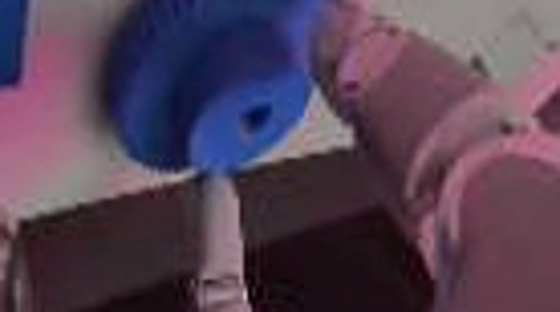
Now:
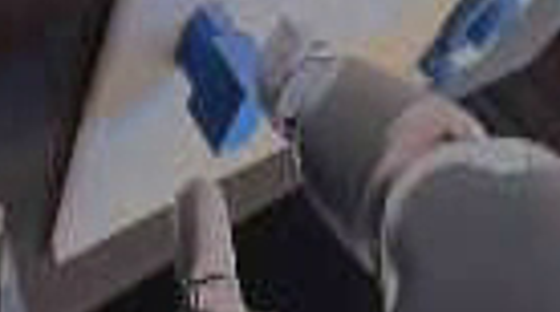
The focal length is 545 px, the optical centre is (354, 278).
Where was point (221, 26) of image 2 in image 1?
out of view
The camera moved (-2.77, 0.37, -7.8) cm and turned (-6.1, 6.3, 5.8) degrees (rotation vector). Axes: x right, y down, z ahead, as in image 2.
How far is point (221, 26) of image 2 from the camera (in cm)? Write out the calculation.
Match in image 1: out of view, so can't triangulate
Depth ~ 12.2 cm
